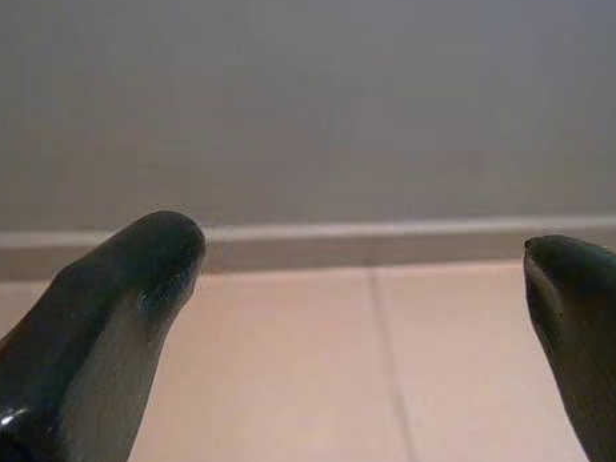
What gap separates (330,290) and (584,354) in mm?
776

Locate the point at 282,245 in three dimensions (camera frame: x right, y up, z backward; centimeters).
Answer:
(-4.1, -2.2, -86.0)

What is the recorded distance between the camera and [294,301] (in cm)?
83.9

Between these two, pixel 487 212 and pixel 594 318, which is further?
pixel 487 212

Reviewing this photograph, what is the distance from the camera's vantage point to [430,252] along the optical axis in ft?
2.965

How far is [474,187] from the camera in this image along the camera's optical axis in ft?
2.749

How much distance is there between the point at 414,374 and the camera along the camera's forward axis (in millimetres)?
800

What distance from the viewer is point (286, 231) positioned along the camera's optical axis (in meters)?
0.850

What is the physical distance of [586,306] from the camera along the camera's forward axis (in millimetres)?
82

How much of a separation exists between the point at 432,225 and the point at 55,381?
857 mm

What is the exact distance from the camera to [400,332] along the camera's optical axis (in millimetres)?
829

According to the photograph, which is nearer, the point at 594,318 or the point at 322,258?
the point at 594,318

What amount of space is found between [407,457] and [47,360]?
2.501ft

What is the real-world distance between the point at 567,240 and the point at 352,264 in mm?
800

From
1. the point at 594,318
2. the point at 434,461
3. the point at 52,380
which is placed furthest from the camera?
the point at 434,461

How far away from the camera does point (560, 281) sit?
8.9 centimetres

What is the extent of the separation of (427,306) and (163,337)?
2.586ft

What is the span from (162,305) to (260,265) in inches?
31.03

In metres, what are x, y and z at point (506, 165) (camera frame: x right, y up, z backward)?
(0.295, 0.098, -0.803)

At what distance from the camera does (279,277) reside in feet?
2.805

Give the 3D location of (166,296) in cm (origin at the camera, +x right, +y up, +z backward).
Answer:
(-2.3, -1.0, -8.8)

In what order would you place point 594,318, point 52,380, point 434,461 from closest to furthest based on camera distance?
point 52,380
point 594,318
point 434,461
